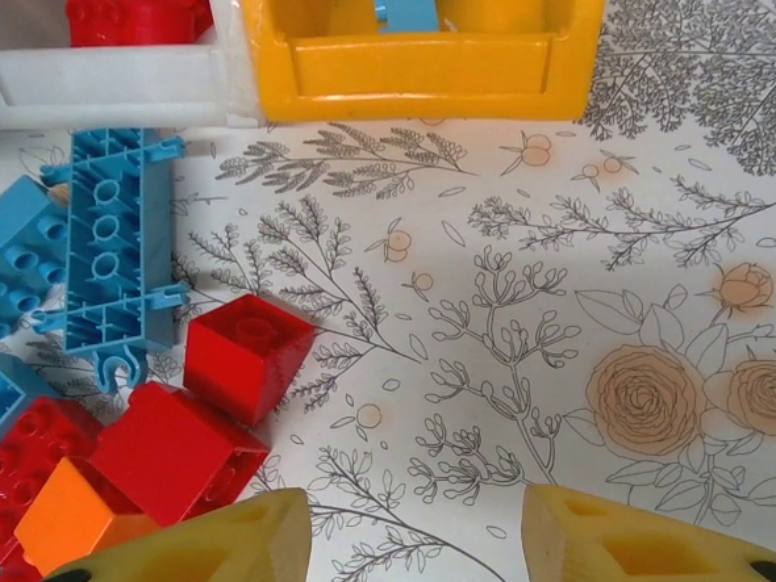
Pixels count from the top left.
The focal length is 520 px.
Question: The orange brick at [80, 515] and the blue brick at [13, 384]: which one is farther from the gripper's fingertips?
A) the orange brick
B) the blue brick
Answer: B) the blue brick

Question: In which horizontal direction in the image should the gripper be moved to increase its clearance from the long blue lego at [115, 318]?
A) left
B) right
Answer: B) right

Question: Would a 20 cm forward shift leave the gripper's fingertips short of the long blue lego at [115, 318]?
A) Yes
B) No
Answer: B) No

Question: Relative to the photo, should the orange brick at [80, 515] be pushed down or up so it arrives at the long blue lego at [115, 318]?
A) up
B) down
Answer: A) up

